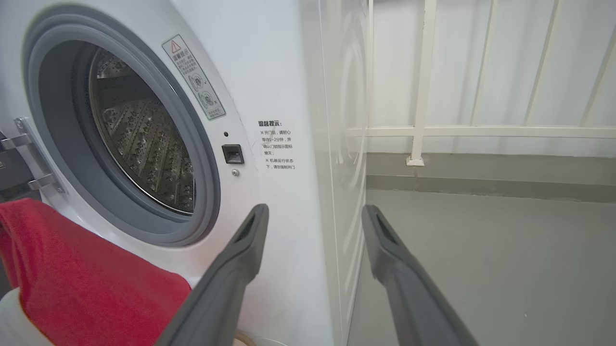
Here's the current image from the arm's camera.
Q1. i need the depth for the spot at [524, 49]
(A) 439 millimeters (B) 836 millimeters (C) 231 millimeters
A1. B

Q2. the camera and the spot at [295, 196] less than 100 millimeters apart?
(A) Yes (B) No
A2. B

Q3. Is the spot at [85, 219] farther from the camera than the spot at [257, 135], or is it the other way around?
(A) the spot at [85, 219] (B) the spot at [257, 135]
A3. A

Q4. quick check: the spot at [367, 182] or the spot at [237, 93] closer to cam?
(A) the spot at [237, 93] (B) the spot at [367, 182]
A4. A

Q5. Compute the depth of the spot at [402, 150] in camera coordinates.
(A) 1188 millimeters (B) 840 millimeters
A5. A

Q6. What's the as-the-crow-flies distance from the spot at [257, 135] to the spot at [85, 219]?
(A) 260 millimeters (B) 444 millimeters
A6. B

